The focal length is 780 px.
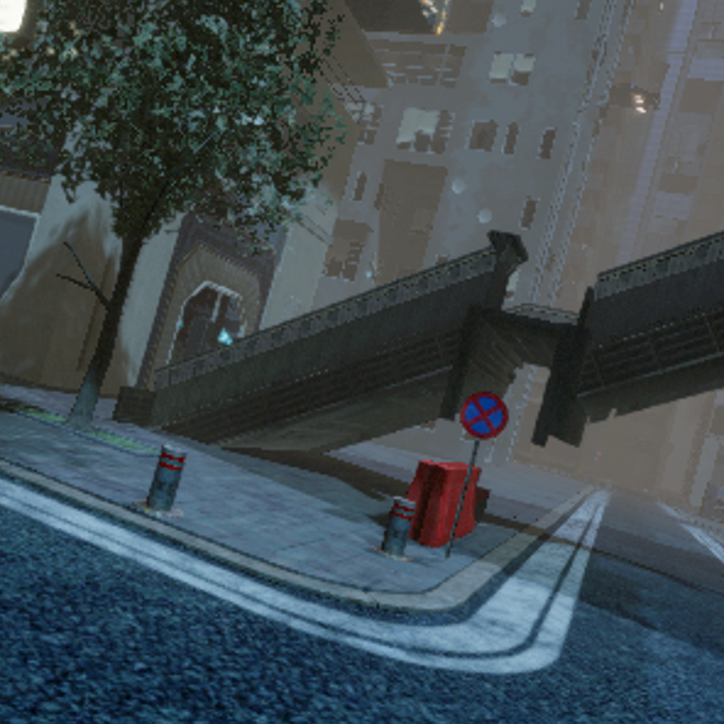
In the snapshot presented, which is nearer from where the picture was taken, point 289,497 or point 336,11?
point 289,497

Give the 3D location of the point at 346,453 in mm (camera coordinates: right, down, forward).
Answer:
(-470, 2237, 19143)

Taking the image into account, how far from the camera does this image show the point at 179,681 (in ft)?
11.8

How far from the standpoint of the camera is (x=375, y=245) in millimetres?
36839

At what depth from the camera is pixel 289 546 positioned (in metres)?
6.92

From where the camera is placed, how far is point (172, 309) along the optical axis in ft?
60.3

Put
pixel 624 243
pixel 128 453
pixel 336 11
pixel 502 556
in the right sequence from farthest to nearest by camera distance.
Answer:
pixel 624 243 → pixel 336 11 → pixel 502 556 → pixel 128 453

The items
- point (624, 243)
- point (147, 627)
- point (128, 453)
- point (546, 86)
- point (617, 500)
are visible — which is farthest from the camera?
point (624, 243)

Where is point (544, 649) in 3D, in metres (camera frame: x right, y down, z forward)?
(1.37, 2.21, 6.24)

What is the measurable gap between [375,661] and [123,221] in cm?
627

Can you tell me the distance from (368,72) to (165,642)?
24.5 metres

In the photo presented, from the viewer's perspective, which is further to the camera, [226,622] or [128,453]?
[128,453]

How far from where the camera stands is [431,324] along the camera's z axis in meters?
11.9

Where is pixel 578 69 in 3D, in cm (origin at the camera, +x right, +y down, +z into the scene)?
(869, -1197, 3300)

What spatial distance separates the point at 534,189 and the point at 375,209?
7.00 metres

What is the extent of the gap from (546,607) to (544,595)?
0.62 meters

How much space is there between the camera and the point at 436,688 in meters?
4.59

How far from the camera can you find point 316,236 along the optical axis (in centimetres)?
2511

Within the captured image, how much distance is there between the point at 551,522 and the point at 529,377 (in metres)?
24.4

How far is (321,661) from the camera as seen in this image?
4443 mm

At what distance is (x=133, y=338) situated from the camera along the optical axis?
17.2m

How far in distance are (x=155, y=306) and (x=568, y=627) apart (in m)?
12.9

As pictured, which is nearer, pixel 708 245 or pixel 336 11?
pixel 708 245
